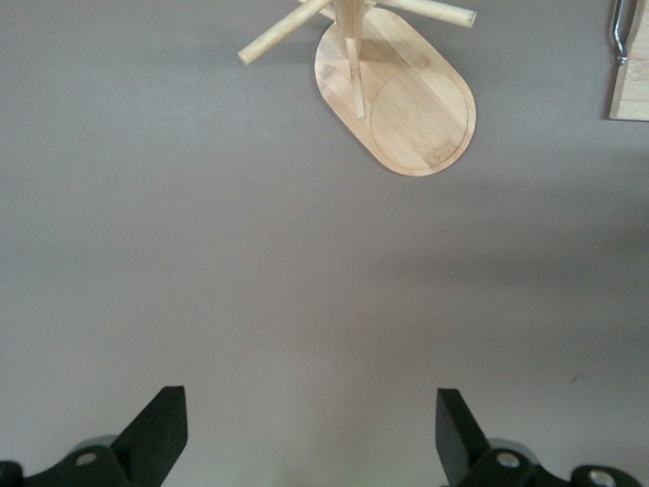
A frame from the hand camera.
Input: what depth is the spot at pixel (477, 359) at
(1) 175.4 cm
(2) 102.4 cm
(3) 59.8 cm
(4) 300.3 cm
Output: 3
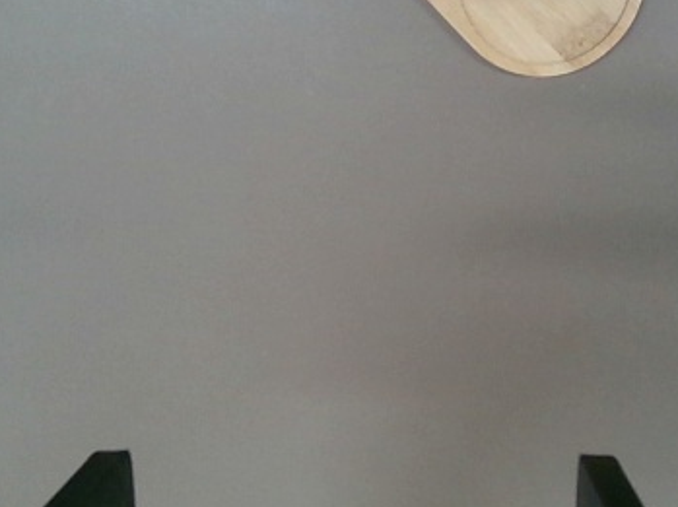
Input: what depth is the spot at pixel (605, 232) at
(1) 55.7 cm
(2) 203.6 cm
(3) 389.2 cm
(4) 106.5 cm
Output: 1
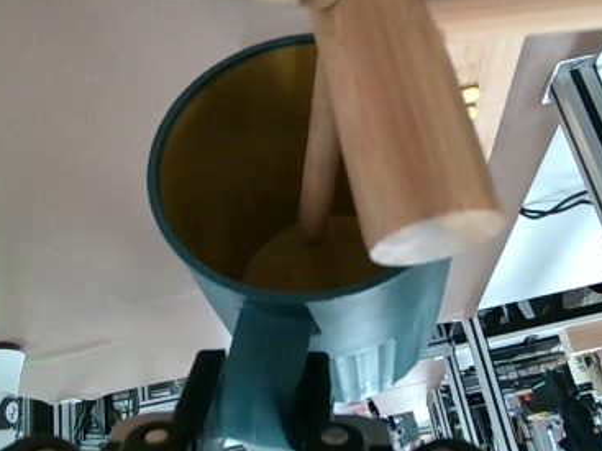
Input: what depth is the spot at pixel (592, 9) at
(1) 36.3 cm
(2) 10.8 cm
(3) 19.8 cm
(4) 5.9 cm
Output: 2
